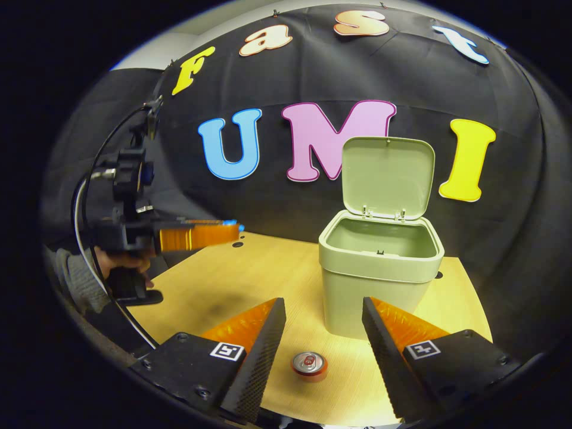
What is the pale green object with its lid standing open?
It is a small bin with a hinged lid.
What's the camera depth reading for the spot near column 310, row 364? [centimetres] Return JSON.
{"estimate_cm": 21.7}
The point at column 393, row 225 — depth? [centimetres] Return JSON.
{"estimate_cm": 37.1}
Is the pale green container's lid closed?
No, it is open.
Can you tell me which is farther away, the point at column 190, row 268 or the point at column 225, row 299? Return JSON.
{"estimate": "point at column 190, row 268"}
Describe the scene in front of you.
A light wooden table stands in front of a black cloth backdrop decorated with large colourful letters. On the table are a pale green container with an open lid and a small round reddish object with a silvery top between your gripper fingers. At the left, a person's hand is holding another gripper-like device with orange fingers.
